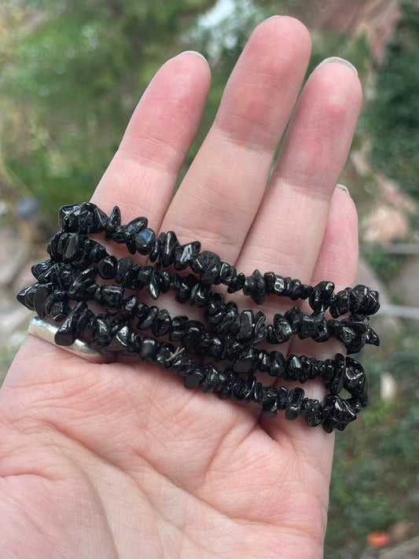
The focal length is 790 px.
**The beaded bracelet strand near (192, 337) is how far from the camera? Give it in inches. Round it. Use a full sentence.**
Measured from the camera, the beaded bracelet strand near (192, 337) is 7 in away.

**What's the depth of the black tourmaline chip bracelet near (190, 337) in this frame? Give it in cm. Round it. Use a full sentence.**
Seen from the camera, the black tourmaline chip bracelet near (190, 337) lies at a depth of 19 cm.

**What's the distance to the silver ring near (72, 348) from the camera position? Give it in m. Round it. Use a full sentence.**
Relative to the camera, the silver ring near (72, 348) sits at a depth of 0.18 m.

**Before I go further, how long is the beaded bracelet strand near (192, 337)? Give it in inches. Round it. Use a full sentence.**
Physically, the beaded bracelet strand near (192, 337) is about 3 in in length.

